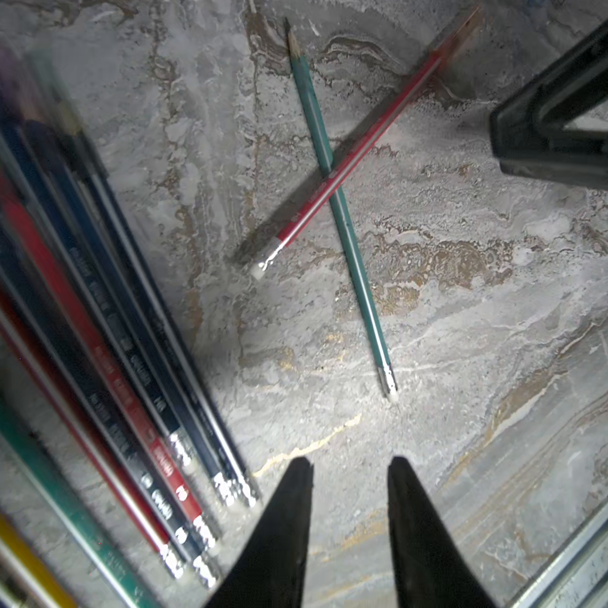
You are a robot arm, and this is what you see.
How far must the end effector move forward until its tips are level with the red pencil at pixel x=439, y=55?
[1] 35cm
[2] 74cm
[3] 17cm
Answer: 3
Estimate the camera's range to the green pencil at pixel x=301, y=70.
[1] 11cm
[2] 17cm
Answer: 2
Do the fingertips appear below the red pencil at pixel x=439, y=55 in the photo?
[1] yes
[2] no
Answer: 1
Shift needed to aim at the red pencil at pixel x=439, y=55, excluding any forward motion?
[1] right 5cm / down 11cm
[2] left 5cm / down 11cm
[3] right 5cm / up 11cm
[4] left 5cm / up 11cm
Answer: 3
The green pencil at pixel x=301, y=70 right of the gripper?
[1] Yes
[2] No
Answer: 2
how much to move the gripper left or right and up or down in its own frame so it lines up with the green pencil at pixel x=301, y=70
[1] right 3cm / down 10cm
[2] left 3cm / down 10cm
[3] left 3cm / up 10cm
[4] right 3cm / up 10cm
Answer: 3
